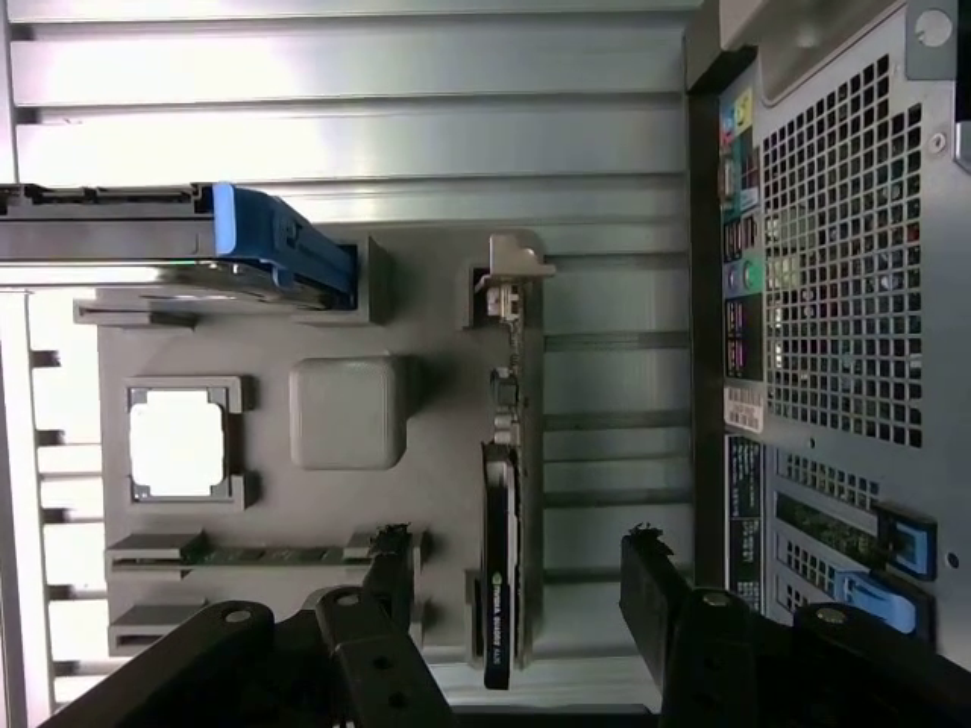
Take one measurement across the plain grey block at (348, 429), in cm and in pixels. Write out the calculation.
Real size ≈ 2.9 cm
Edges: (348, 358), (348, 469)
Size in pixels = 469 - 358 = 111 px
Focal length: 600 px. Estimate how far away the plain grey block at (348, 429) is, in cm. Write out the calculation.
Distance from the camera = focal length × real size / size in pixels = 600 × 2.9 / 111 = 15.7 cm
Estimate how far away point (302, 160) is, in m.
0.295
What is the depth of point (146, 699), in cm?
7.4
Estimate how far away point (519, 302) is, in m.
0.214
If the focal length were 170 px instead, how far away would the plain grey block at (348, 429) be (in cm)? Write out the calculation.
Distance from the camera = focal length × real size / size in pixels = 170 × 2.9 / 111 = 4.4 cm
